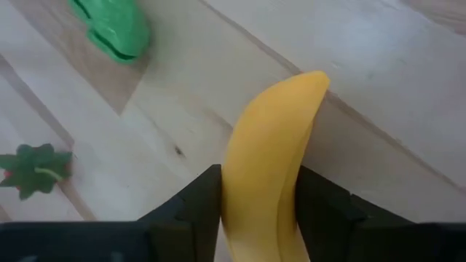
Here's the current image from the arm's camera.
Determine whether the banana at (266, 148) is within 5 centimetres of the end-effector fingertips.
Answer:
yes
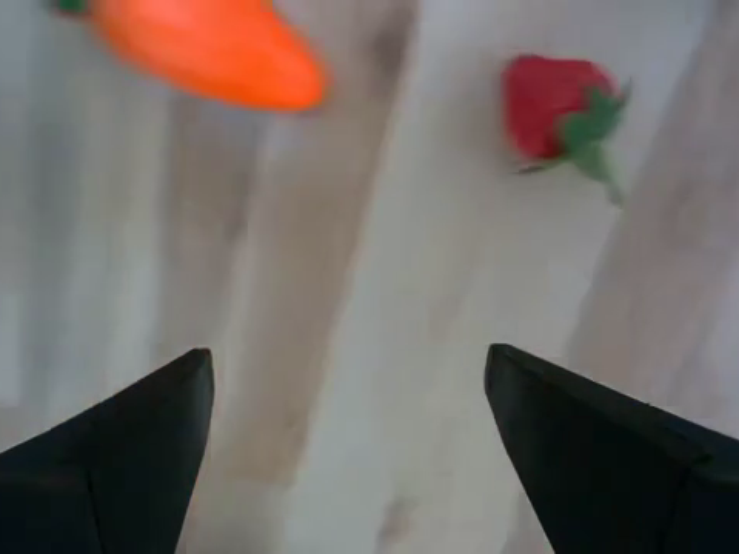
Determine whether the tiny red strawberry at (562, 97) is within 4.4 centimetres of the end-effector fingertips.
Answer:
no
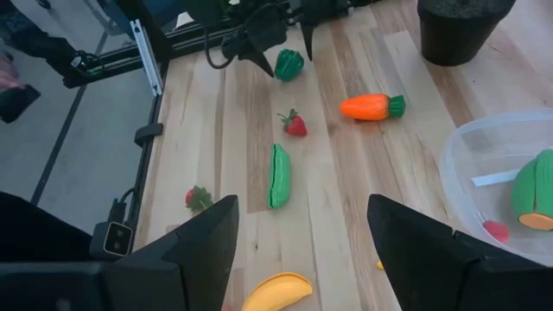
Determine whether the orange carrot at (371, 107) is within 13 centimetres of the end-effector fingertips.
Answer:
no
